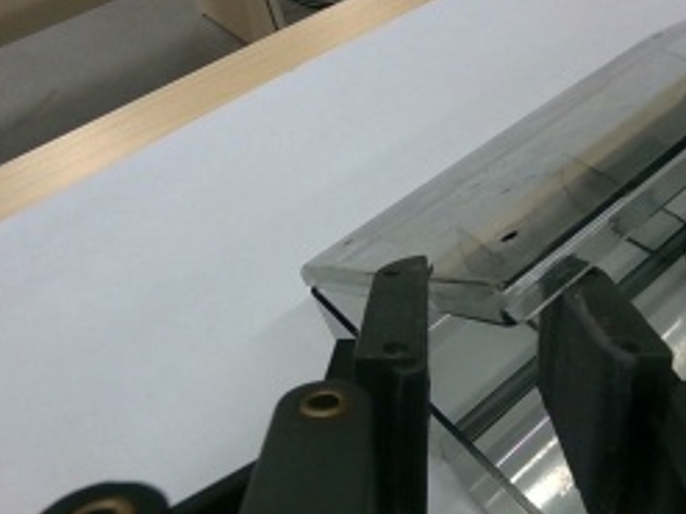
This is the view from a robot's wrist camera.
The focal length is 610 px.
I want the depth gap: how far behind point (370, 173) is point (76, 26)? My estimate is 216 centimeters.
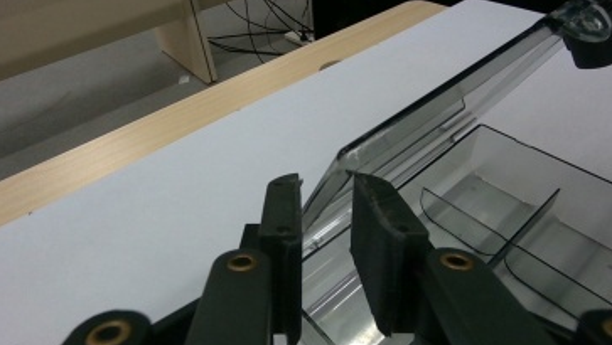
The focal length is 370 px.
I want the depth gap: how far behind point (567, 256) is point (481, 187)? My estimate is 5 centimeters.
